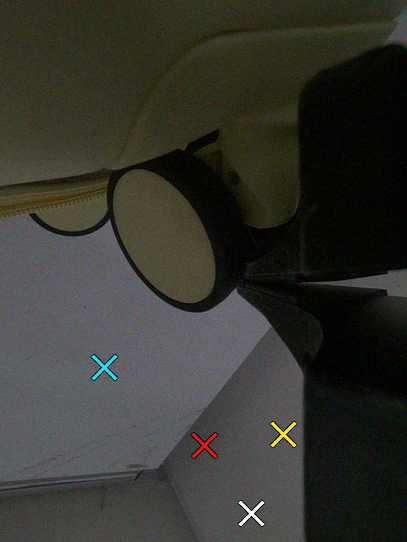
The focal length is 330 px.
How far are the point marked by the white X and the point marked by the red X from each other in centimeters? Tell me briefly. Close to 12.6 centimetres.
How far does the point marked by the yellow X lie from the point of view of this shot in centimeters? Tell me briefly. Roughly 49.8 centimetres from the viewpoint.
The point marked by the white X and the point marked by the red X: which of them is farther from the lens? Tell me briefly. That's the point marked by the red X.
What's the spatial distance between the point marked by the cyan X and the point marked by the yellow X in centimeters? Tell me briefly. Roughly 30.4 centimetres in a straight line.
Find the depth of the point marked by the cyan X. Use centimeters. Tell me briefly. About 35.4 centimetres from the camera.
